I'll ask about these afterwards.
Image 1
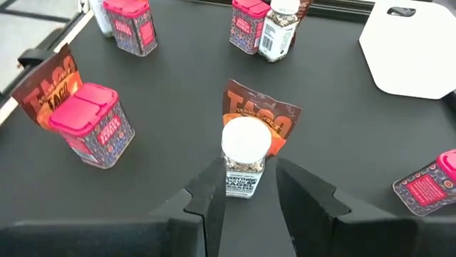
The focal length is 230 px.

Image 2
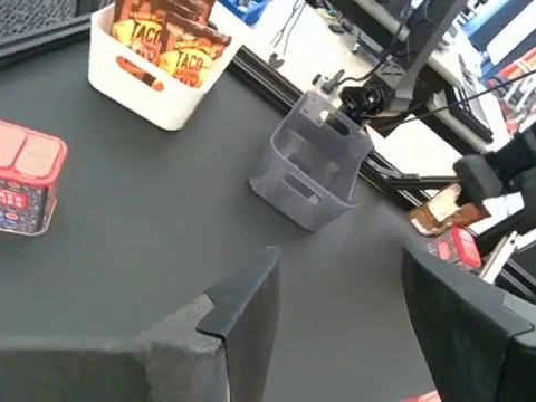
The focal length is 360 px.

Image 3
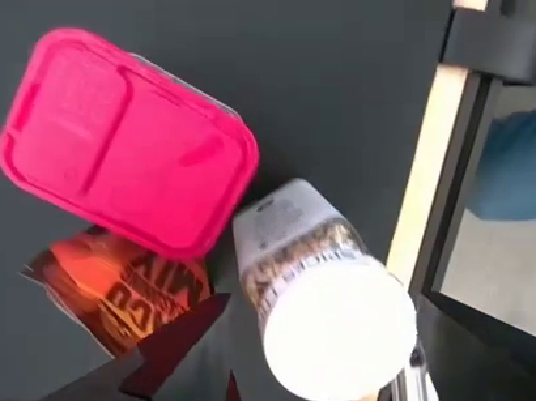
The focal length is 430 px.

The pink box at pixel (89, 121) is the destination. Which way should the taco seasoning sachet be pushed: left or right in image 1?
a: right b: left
b
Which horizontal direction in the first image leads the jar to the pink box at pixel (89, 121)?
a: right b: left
b
